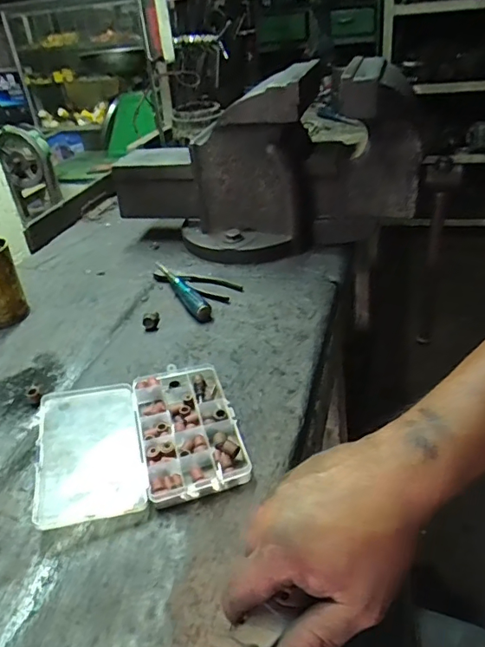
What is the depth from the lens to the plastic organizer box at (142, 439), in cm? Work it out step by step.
Edges: (32, 502), (249, 454)
Real size across the line of sight ≈ 23.1 cm
Apparent size = sqrt((249 - 32)^2 + (502 - 454)^2) = 222 px
Focal length ≈ 510 px
Depth = focal length * real size / apparent size = 510 * 23.1 / 222 = 53.1 cm
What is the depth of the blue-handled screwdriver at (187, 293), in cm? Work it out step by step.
Edges: (156, 263), (211, 319)
Real size across the line of sight ≈ 12.2 cm
Apparent size = sqrt((211 - 156)^2 + (319 - 263)^2) = 78 px
Depth = focal length * real size / apparent size = 510 * 12.2 / 78 = 79.8 cm
